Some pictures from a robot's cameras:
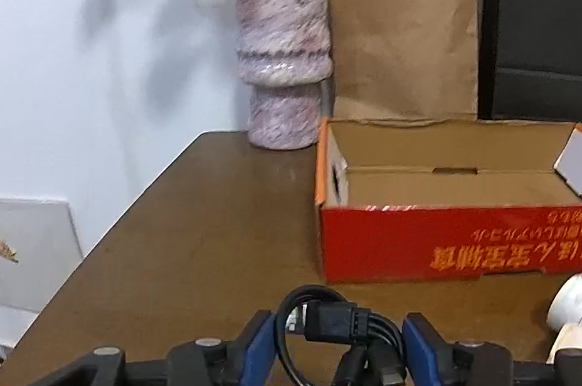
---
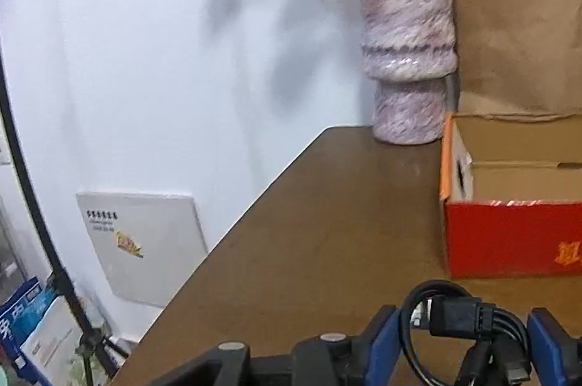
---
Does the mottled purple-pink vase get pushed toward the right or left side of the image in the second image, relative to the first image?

right

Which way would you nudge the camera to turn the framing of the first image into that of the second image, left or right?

left

